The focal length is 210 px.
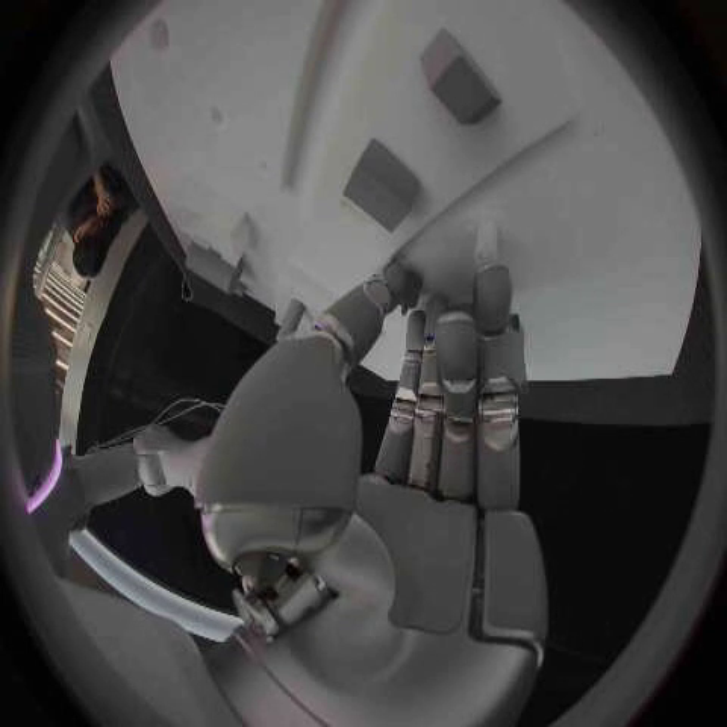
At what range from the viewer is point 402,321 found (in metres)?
0.167

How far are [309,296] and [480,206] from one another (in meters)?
0.139

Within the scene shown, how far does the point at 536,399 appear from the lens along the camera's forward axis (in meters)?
0.179

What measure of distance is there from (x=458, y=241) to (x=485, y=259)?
2.3 cm

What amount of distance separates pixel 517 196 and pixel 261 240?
0.557 ft

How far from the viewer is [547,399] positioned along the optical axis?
6.56 inches

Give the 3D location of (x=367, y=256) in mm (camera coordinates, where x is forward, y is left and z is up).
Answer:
(113, 0, 50)

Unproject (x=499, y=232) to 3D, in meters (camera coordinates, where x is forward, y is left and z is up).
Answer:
(0.070, -0.057, 0.045)

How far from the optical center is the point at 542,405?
7.11 inches

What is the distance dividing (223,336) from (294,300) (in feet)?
1.826

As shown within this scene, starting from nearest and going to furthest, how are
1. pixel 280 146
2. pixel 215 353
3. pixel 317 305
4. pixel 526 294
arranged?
pixel 280 146 → pixel 526 294 → pixel 317 305 → pixel 215 353

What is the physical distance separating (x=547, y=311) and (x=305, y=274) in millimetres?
174

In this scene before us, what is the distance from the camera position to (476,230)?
0.075 meters

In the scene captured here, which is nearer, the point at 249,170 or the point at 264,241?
the point at 249,170

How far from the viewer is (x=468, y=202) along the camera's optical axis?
6.6 centimetres

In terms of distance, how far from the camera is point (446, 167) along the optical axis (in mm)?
54

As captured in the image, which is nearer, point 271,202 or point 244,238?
point 271,202

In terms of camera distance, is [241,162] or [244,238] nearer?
[241,162]

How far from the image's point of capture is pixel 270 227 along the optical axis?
0.125 metres

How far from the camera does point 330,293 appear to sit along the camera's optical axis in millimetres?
169

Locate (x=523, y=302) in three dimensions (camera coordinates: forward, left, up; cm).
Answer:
(9.3, -8.7, 2.8)

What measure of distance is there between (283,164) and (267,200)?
40 mm

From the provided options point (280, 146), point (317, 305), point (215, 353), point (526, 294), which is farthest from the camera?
point (215, 353)
